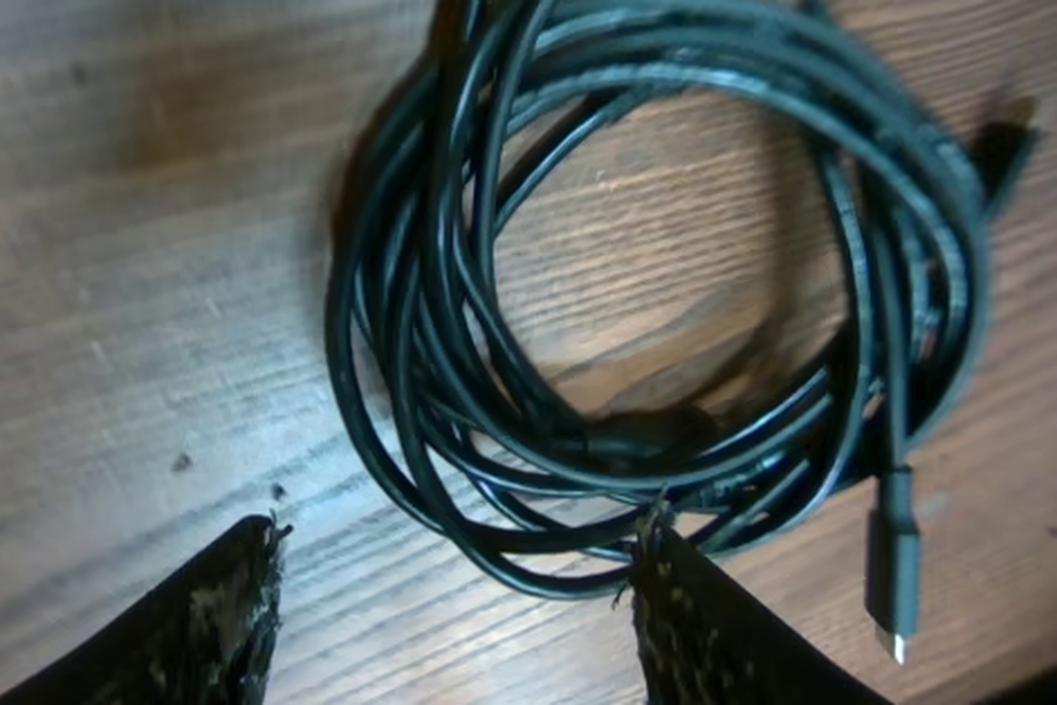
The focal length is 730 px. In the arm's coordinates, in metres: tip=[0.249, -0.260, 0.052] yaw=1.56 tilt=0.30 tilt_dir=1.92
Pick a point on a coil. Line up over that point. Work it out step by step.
Coil: pixel (378, 313)
Spot straight below the gripper: (391, 388)
Gap right in the picture ≈ -0.002 m
Gap up in the picture ≈ 0.014 m
Picture right, in the arm's axes = (cos(yaw), sin(yaw)) = (cos(1.56), sin(1.56)) = (0.011, 1.000)
Picture up, in the arm's axes = (-sin(yaw), cos(yaw)) = (-1.000, 0.011)
Move = gap right × picture right + gap up × picture up = -0.002 × (0.011, 1.000) + 0.014 × (-1.000, 0.011) = (-0.014, -0.002) m
New position = tip + move = (0.249, -0.260) + (-0.014, -0.002) = (0.235, -0.262) m
Length of the move = √((-0.014)² + (-0.002)²) = 0.014 m
Lined up before the move (within 0.02 m)? 0.014 < 0.02, so yes
